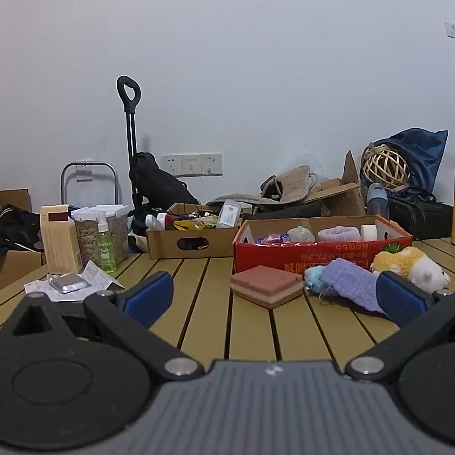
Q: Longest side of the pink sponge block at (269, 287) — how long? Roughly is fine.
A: 111 millimeters
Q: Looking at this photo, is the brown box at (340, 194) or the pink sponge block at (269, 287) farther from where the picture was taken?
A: the brown box
